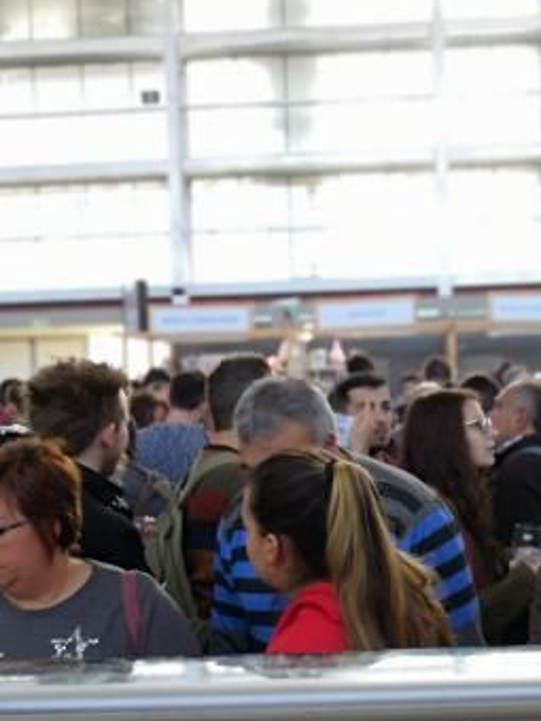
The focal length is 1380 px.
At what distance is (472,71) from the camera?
74.9 ft

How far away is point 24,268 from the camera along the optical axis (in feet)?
76.9

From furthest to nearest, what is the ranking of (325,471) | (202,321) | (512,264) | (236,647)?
(512,264)
(202,321)
(236,647)
(325,471)

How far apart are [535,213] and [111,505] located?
65.5 ft

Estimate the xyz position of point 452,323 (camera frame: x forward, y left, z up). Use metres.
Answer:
(17.03, -2.26, 0.46)

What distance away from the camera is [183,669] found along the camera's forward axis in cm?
125

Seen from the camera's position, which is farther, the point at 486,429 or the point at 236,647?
the point at 486,429

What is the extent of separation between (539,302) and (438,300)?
1469mm

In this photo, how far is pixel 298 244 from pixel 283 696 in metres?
21.8

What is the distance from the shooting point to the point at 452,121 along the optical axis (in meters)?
22.5

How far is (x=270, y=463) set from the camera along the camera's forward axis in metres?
2.27

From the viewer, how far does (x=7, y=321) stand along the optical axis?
74.4 feet

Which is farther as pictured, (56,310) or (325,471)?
(56,310)

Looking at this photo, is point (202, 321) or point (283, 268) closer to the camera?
point (202, 321)

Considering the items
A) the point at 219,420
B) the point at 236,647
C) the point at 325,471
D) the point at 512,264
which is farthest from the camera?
the point at 512,264

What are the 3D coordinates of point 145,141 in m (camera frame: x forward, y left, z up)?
(23.18, 2.04, 3.59)

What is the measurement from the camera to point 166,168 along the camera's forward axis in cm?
2283

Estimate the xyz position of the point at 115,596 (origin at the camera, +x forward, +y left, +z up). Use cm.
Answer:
(256, 29, -44)

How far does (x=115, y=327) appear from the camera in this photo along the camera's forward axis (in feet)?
73.3

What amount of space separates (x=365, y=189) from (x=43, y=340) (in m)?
6.47

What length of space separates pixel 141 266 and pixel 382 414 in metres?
17.3

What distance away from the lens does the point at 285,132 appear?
2299cm

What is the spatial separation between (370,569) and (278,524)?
0.59 ft
